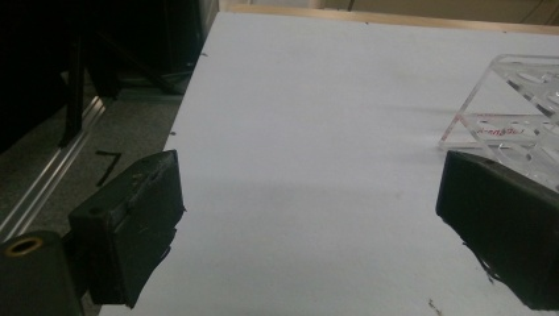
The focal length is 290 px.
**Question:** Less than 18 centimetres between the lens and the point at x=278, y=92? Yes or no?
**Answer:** no

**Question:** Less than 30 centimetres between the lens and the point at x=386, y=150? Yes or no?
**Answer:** yes

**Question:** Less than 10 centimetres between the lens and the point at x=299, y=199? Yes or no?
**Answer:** no

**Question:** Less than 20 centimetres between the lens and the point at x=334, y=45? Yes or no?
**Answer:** no

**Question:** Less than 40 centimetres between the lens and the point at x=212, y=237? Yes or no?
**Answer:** yes

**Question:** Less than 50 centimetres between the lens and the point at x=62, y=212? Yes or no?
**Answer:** no

